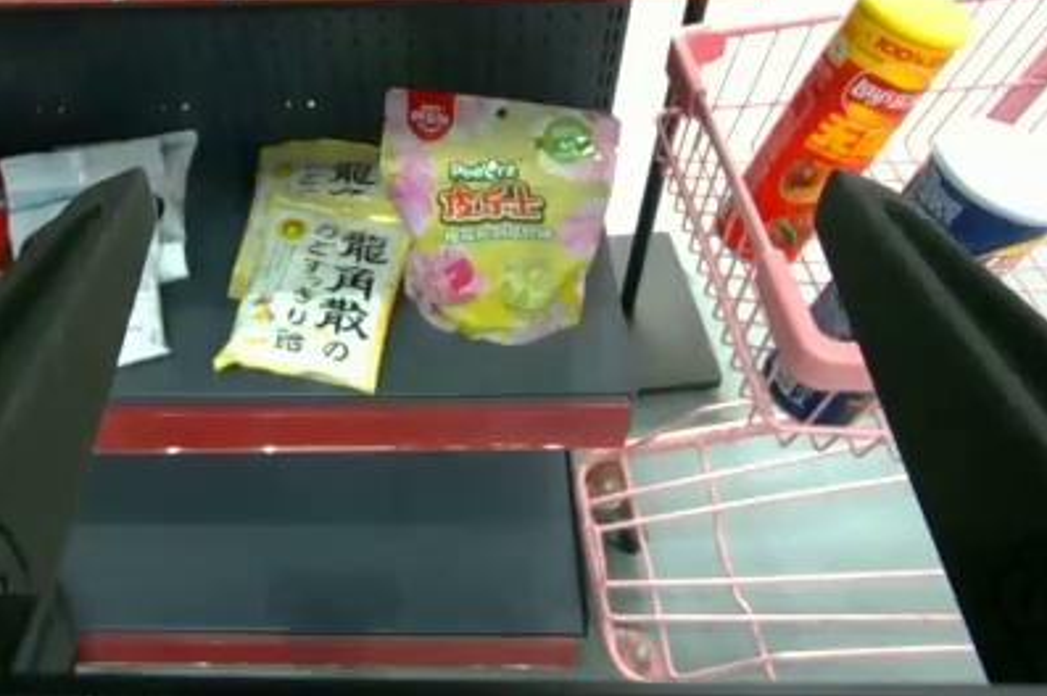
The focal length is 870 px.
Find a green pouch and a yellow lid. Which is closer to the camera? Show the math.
Green pouch: pixel (497, 212), depth ≈ 64.6 cm
Yellow lid: pixel (916, 17), depth ≈ 50.2 cm
Depths: 50.2 < 64.6
Closer: yellow lid
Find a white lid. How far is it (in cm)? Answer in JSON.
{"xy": [1008, 170], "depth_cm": 41.5}
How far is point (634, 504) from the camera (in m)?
1.03
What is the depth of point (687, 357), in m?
1.29
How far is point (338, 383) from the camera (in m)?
0.69
